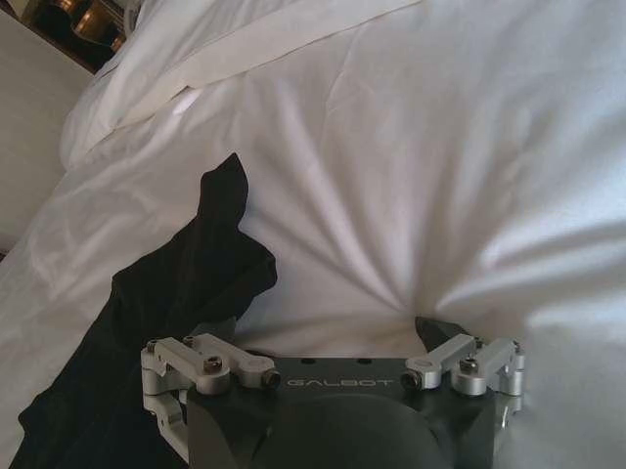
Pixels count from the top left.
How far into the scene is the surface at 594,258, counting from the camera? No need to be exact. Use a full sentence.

The depth of the surface at 594,258 is 169 mm.

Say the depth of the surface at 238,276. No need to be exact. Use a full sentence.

The surface at 238,276 lies at roughly 270 mm from the camera.

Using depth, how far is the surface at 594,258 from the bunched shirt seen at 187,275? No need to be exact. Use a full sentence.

Measured in 3D, the distance from the surface at 594,258 to the bunched shirt seen at 187,275 is 258 mm.

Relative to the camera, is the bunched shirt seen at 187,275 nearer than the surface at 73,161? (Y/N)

Y

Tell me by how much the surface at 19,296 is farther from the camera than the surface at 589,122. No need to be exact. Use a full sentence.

Seen from the camera, the surface at 19,296 lies further off than the surface at 589,122 by about 534 mm.

